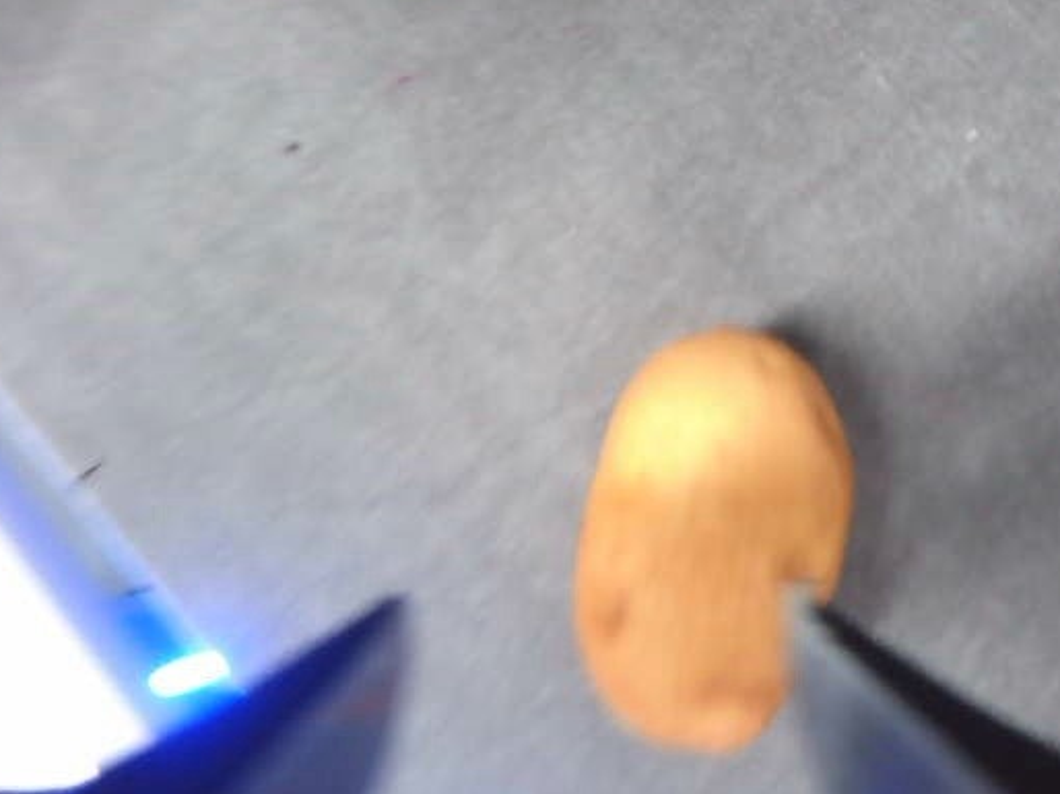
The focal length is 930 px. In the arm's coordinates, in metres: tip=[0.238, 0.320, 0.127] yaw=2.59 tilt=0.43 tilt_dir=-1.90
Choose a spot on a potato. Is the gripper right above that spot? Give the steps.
Potato: pixel (716, 533)
Going straight down, the gripper lands at: (637, 572)
Gap right in the picture ≈ 0.017 m
Gap up in the picture ≈ 0.009 m
Picture right, in the arm's axes = (cos(yaw), sin(yaw)) = (cos(2.59), sin(2.59)) = (-0.852, 0.524)
Picture up, in the arm's axes = (-sin(yaw), cos(yaw)) = (-0.524, -0.852)
Move = gap right × picture right + gap up × picture up = 0.017 × (-0.852, 0.524) + 0.009 × (-0.524, -0.852) = (-0.019, 0.001) m
Goal = tip + move = (0.238, 0.320) + (-0.019, 0.001) = (0.219, 0.321) m
Distance to move = √((-0.019)² + 0.001²) = 0.019 m
Lined up (within 0.02 m)? 0.019 < 0.02, so yes
